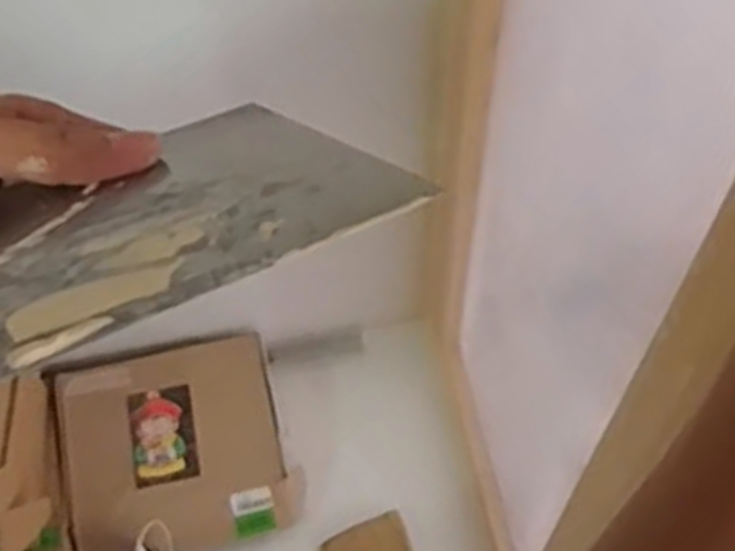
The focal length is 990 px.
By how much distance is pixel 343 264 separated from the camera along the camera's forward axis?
1420 mm

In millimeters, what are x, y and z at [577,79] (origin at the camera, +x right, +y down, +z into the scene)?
(182, -171, 839)

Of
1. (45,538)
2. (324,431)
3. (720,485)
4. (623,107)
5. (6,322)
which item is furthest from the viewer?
(324,431)

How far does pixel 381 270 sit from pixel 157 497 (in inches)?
16.93

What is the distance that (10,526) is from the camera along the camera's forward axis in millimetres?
1182

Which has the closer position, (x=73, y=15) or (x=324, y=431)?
(x=73, y=15)

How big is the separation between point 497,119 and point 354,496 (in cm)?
62.4

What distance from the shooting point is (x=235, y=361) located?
54.60 inches

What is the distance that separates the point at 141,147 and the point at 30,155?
3.2 cm

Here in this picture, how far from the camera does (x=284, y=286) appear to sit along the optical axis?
141.2cm

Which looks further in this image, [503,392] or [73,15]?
[503,392]

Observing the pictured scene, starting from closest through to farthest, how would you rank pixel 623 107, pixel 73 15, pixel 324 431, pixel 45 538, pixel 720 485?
pixel 720 485 → pixel 623 107 → pixel 73 15 → pixel 45 538 → pixel 324 431

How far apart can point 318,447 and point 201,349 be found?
0.693ft

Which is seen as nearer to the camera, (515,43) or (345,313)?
(515,43)

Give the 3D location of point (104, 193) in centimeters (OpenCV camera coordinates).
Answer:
(-8.0, -2.5, 31.6)

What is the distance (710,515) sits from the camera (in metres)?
0.237

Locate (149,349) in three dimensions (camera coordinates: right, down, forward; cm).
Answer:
(-29.4, 10.0, 139.6)

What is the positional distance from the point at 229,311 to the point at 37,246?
111.6 centimetres

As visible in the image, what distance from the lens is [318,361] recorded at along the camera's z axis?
1474mm

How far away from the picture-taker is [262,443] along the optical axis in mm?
1337

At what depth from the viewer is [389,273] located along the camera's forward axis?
1442 mm

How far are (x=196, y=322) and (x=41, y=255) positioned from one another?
1.119 meters

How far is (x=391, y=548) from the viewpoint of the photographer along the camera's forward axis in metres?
1.322
